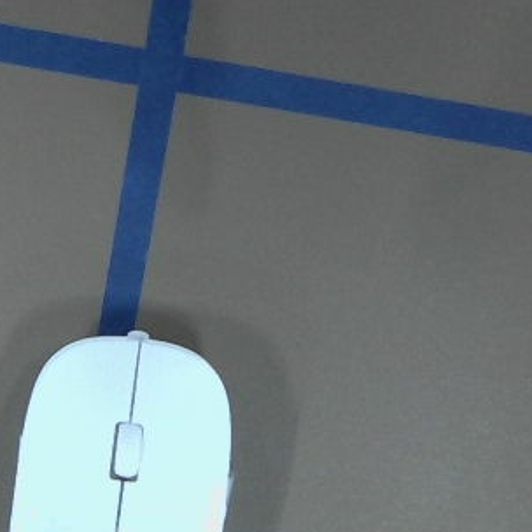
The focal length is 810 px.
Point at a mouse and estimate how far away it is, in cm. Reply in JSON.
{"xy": [121, 471], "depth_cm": 21.2}
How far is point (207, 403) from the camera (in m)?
0.216
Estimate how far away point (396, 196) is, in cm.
21.9
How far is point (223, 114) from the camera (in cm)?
21.4
